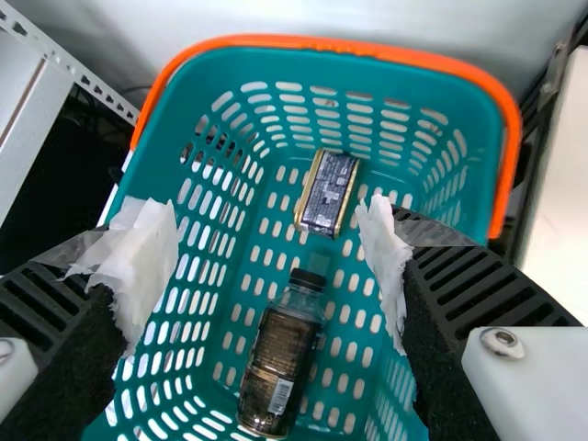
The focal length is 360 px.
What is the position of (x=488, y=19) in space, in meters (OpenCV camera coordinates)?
(0.198, -0.199, 0.361)

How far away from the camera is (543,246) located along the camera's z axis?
26.4 centimetres

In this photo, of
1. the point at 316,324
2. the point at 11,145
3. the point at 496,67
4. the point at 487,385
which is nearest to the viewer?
the point at 487,385

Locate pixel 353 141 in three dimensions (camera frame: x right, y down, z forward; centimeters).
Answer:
(6.6, -8.1, 40.0)

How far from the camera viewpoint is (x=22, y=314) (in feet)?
0.26

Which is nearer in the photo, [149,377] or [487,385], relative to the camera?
[487,385]

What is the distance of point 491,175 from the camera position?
0.22m

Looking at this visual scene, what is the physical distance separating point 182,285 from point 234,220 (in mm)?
101

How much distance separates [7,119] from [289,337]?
1.594ft

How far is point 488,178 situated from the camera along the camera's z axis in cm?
22.3

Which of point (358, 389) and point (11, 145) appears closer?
point (358, 389)

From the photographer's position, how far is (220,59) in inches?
12.39

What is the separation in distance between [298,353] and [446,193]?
203mm

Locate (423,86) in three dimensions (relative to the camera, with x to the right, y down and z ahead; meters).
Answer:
(0.101, -0.100, 0.280)

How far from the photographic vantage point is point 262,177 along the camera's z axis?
0.46 meters

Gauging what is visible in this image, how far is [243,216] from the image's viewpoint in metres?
0.44

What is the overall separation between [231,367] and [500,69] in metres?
0.47

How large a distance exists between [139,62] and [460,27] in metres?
0.63

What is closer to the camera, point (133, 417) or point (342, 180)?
point (133, 417)

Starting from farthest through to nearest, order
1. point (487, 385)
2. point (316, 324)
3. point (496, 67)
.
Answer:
point (496, 67), point (316, 324), point (487, 385)

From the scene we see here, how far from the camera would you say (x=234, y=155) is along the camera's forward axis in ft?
1.31

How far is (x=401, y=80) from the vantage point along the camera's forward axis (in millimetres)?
283

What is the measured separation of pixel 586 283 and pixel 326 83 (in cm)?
25.3
